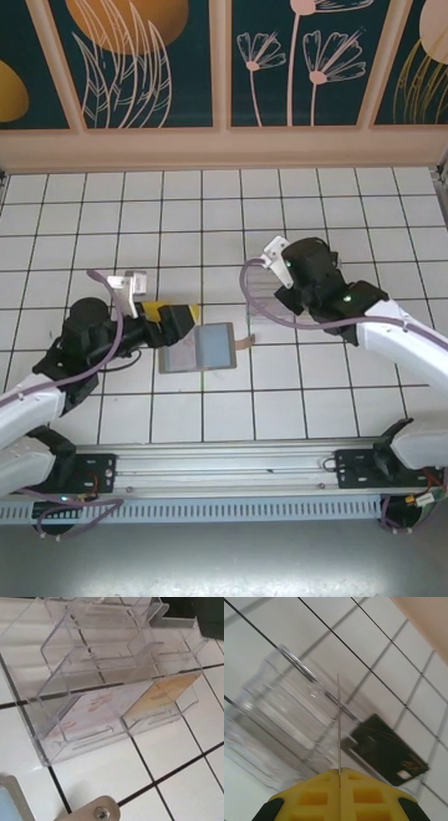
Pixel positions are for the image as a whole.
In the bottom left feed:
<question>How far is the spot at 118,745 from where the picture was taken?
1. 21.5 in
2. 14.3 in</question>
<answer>2</answer>
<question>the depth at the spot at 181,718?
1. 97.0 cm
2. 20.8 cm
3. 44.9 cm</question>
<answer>3</answer>
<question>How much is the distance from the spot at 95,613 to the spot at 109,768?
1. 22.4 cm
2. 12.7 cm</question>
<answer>2</answer>
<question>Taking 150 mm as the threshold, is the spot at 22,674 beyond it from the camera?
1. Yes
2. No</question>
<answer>1</answer>
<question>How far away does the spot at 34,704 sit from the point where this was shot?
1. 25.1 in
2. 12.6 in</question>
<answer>2</answer>
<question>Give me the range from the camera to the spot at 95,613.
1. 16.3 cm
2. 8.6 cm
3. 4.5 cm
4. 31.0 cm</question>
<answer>4</answer>
